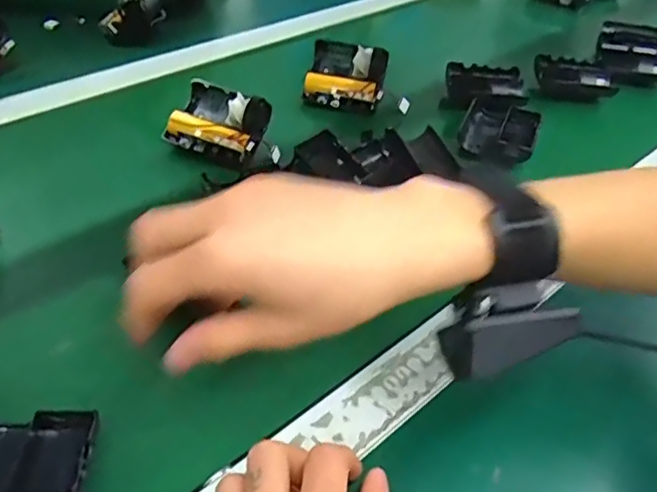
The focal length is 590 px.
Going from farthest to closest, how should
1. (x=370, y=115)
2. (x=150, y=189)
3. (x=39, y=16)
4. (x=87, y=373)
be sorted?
(x=39, y=16), (x=370, y=115), (x=150, y=189), (x=87, y=373)

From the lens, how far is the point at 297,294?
25.5cm

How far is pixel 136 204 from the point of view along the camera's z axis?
0.475m

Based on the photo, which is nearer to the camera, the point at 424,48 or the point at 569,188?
the point at 569,188

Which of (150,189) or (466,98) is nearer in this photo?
(150,189)

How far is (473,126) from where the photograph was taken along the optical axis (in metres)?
0.586

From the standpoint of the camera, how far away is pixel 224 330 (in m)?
0.270

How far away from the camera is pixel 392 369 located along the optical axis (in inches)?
14.27

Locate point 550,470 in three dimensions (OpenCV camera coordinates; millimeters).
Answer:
(125, 126, 328)

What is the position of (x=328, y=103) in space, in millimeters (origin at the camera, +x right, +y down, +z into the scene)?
(0, -144, 587)

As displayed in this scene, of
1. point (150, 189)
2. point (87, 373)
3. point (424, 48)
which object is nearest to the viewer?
point (87, 373)

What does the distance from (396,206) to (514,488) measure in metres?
0.172

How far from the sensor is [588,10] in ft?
2.937

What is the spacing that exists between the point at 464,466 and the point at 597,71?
52.4cm

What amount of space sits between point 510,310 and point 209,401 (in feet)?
0.617

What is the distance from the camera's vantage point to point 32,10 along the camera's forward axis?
2.246 feet

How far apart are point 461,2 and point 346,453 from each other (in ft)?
2.660

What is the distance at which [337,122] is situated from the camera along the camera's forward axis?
0.574 metres

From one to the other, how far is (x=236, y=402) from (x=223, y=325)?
0.107 metres

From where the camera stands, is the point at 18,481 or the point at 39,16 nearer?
the point at 18,481

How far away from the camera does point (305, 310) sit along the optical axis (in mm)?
260

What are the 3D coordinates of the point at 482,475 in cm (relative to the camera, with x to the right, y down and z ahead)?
(8.3, 12.4, 31.6)
